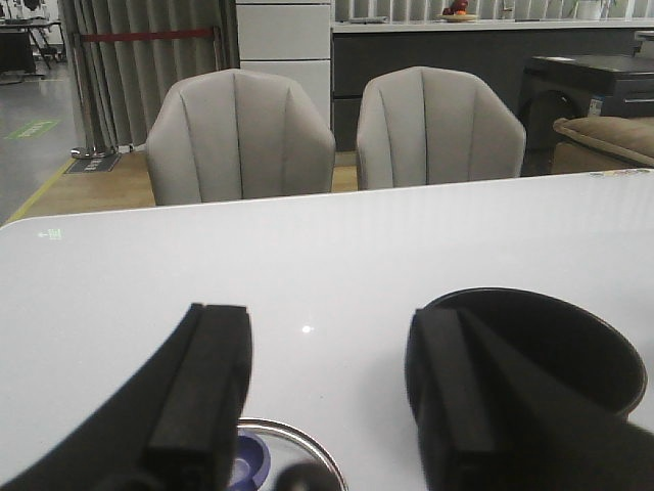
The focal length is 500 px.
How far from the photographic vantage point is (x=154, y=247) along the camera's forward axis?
2.474ft

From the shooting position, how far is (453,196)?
941 mm

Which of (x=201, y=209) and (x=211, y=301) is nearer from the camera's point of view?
(x=211, y=301)

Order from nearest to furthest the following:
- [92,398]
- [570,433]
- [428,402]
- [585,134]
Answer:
[570,433] → [428,402] → [92,398] → [585,134]

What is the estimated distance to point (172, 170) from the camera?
1.242m

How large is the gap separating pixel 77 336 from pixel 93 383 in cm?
8.9

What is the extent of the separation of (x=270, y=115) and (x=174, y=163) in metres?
0.282

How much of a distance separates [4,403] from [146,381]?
1.598ft

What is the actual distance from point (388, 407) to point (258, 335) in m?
0.172

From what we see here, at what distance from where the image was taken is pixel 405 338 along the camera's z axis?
545mm

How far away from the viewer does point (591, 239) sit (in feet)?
2.530

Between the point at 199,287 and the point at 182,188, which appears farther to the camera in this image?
the point at 182,188

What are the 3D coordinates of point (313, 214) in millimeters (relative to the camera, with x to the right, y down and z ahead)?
(-25, -15, 867)

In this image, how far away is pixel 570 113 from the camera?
2021 mm

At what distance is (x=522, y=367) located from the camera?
0.280 feet

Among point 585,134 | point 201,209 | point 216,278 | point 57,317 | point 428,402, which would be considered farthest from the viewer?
point 585,134

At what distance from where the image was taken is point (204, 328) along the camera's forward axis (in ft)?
0.317

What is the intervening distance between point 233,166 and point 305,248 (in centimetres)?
67.8

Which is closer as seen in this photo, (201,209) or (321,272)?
(321,272)

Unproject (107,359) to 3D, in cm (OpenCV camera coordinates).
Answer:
(-22.7, 14.1, 52.0)

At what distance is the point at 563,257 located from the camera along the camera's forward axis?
720mm

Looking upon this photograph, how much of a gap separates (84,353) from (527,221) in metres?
0.677

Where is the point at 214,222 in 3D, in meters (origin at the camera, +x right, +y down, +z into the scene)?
(-0.190, -0.001, 0.837)
